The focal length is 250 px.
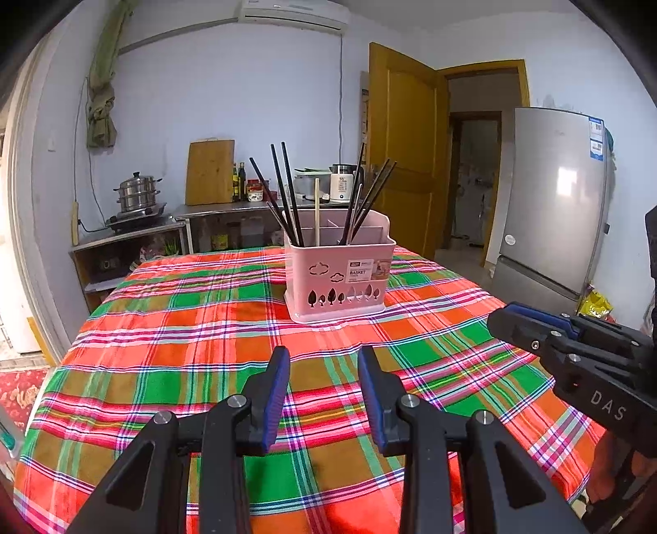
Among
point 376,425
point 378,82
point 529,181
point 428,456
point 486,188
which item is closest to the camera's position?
point 428,456

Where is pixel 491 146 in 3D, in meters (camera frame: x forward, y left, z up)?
(2.493, -2.274, 1.928)

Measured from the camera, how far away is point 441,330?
33.0 centimetres

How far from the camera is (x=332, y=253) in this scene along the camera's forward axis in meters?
0.31

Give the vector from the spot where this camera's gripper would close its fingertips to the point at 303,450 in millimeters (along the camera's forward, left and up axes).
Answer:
(44, 18, -98)

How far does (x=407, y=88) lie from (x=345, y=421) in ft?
6.73

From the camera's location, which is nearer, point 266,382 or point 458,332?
point 266,382

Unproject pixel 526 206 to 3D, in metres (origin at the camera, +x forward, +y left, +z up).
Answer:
(0.820, -0.899, 0.364)

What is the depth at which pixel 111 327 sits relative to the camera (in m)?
0.28

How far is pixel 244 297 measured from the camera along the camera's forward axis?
1.265 feet

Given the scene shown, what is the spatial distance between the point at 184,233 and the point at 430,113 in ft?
6.38

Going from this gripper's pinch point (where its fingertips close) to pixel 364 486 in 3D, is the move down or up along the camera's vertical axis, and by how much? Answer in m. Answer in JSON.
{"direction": "down", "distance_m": 0.115}

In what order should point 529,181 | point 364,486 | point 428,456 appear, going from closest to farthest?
point 428,456 → point 364,486 → point 529,181

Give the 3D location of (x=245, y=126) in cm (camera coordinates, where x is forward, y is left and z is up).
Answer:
(139.9, 54.4, 109.3)

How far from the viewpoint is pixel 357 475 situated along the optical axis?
154mm

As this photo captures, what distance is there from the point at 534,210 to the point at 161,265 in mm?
1380

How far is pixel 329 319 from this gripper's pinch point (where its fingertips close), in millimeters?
223

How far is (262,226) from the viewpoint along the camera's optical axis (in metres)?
1.61

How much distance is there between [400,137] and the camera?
1516mm

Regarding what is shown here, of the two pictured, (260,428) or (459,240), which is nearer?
(260,428)

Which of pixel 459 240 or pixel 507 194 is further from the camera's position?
pixel 459 240

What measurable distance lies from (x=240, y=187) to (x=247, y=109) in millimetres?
571

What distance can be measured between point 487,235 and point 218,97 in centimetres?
312.9

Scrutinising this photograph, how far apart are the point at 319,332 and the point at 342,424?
5.52 inches

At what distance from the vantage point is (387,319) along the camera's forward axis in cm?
35.7

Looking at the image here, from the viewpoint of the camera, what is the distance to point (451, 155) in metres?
2.77

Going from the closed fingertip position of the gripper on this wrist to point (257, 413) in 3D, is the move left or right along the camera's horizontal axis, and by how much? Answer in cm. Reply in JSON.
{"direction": "left", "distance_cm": 2.2}
